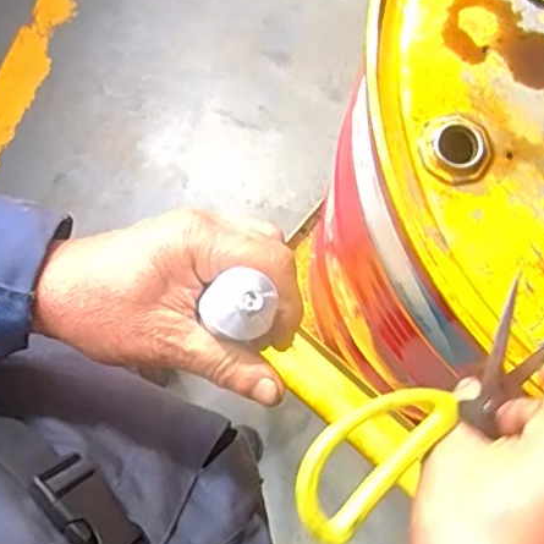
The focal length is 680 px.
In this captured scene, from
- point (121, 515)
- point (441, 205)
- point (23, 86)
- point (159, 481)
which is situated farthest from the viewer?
point (23, 86)

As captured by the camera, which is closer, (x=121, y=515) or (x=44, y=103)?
(x=121, y=515)

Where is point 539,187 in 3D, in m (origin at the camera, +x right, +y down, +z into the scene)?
(0.179, -0.056, 0.448)

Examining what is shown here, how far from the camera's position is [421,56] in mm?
463

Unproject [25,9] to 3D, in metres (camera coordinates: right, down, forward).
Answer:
(-0.559, -0.595, 1.518)

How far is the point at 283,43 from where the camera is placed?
4.828 ft

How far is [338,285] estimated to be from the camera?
0.870 metres

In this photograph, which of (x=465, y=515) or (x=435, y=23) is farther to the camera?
(x=435, y=23)

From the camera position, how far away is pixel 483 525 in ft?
0.892

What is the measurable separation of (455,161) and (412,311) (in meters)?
0.132

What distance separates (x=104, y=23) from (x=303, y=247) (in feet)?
2.193

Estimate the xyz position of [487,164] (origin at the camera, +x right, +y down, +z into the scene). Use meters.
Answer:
(0.144, -0.072, 0.449)

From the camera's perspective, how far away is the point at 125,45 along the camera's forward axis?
144.6 cm

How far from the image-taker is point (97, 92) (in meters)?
1.431

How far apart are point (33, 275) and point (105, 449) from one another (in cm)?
11.3

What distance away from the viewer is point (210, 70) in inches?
56.79

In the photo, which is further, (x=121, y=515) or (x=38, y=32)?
(x=38, y=32)

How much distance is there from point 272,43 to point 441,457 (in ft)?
4.292

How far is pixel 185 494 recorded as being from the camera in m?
0.371

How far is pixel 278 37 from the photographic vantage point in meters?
1.475

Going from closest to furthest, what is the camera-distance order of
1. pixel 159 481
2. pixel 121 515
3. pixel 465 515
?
1. pixel 465 515
2. pixel 121 515
3. pixel 159 481

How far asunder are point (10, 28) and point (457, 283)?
4.637 ft

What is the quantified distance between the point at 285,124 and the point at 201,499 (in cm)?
112.0
